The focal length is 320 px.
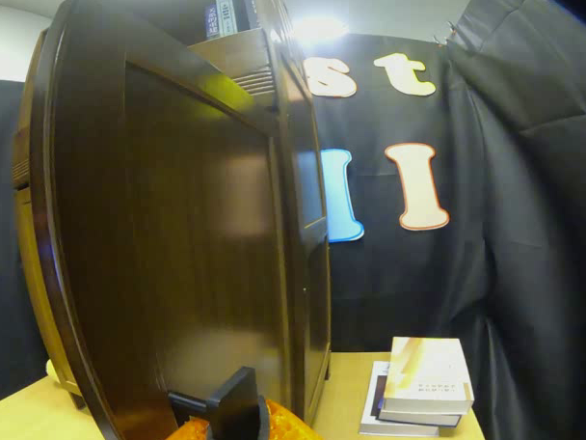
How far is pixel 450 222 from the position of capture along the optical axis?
0.857m

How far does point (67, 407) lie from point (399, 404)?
0.714 metres

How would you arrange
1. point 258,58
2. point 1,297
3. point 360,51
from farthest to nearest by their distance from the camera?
point 360,51
point 1,297
point 258,58

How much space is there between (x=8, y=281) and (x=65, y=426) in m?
0.686

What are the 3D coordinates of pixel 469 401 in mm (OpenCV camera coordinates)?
(302, 299, 352)

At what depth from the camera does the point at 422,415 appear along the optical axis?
1.259 feet

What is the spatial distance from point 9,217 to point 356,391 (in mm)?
1260

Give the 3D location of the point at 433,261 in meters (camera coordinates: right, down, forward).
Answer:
(0.423, 0.119, 0.852)

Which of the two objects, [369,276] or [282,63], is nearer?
[282,63]

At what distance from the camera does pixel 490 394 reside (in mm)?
643

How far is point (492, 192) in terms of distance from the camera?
0.829 m

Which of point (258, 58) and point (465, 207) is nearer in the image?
point (258, 58)

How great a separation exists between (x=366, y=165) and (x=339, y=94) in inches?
12.70

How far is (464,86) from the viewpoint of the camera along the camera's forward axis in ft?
2.867

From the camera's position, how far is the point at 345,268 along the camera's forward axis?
2.928 feet

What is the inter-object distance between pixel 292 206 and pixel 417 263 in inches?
25.87

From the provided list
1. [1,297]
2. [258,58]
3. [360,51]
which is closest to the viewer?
[258,58]

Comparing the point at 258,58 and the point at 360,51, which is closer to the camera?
the point at 258,58

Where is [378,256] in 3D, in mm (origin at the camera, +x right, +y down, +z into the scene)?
(253, 112, 882)

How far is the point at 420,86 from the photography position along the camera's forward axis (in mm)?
946

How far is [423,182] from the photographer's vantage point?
2.923 feet

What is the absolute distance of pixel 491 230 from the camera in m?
0.815

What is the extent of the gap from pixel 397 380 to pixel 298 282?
30.1 cm
